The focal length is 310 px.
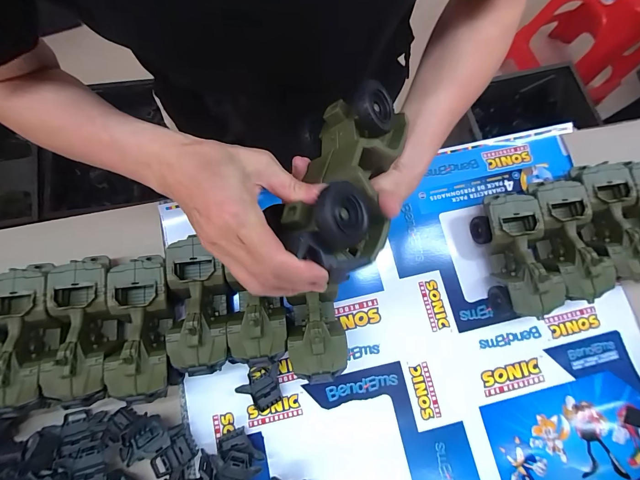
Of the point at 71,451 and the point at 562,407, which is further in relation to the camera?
the point at 562,407

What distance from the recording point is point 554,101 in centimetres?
110.6

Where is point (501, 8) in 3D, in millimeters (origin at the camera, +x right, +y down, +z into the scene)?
(165, -211, 282)

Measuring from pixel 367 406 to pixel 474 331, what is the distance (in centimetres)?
20.1

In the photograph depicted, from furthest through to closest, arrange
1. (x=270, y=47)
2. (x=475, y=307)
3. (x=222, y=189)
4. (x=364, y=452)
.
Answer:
(x=475, y=307) > (x=364, y=452) > (x=270, y=47) > (x=222, y=189)

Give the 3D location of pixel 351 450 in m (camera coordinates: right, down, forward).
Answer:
(0.045, 0.301, 0.444)

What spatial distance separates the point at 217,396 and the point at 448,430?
1.119 feet

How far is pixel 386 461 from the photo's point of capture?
44.2 centimetres

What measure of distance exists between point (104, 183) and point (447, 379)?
113.7 cm

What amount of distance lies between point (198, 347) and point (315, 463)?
23.5 cm

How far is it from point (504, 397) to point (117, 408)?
22.10 inches

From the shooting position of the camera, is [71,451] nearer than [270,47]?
No

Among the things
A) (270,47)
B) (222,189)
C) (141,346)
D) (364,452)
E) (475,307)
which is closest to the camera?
(222,189)

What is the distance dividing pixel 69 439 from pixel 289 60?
554mm

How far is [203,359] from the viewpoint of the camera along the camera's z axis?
15.97 inches

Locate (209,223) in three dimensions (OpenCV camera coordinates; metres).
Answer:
(-0.072, -0.011, 0.201)

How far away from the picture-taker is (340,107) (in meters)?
0.27

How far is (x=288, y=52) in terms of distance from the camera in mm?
272

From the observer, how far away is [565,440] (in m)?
0.46

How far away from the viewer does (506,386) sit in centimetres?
47.1

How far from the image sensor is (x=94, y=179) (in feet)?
3.31

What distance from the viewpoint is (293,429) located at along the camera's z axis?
1.471 feet
